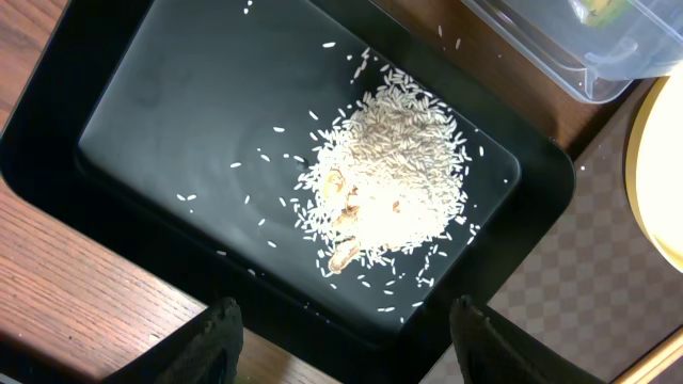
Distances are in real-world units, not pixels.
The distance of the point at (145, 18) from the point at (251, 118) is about 3.2 inches.
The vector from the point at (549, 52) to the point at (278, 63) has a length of 6.5 inches.
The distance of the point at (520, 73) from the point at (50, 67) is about 10.3 inches.
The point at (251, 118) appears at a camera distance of 8.4 inches.
